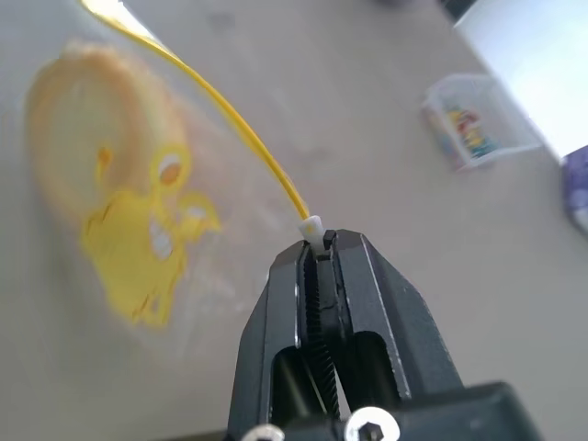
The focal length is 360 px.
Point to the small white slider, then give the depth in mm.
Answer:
(312, 226), 92 mm

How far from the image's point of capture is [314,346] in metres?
0.067

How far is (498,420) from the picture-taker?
4.3cm

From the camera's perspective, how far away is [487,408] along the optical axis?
44 millimetres

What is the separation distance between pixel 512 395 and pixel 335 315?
0.031 m

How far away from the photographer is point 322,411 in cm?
6.4

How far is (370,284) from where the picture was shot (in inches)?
2.69

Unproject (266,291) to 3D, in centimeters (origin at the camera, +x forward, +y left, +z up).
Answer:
(7.7, 0.5, -1.5)

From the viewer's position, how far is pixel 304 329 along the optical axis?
67mm

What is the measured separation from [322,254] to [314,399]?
0.109ft

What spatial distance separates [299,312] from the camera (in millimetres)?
70

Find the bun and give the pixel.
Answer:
(77,118)

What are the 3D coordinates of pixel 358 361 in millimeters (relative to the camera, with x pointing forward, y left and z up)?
(62, -11, -25)

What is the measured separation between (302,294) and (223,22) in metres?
0.319

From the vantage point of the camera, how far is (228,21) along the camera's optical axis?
1.069 ft
